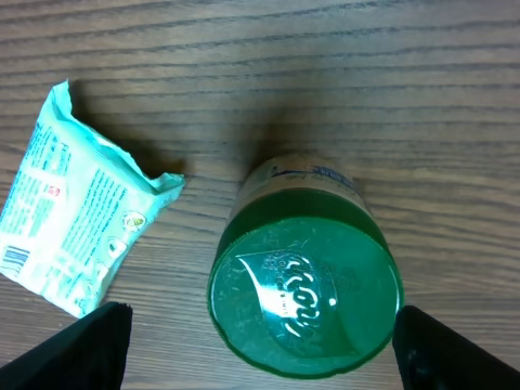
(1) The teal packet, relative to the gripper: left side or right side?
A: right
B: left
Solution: B
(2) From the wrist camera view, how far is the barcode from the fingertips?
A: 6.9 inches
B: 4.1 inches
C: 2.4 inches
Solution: A
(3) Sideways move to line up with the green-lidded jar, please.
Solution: Right by 0.5 inches
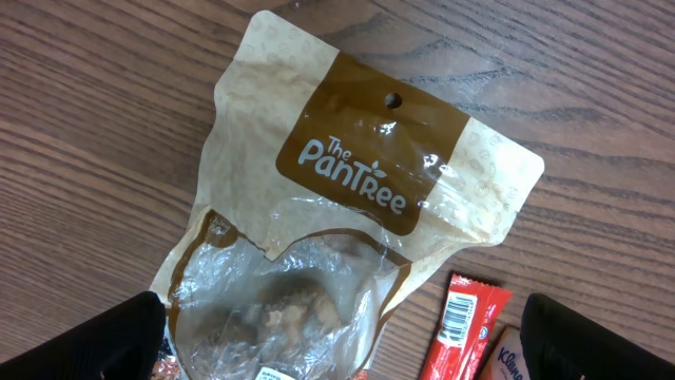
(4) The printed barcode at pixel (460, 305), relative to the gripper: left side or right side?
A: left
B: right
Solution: B
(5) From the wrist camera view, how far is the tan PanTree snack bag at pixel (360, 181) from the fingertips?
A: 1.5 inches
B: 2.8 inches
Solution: B
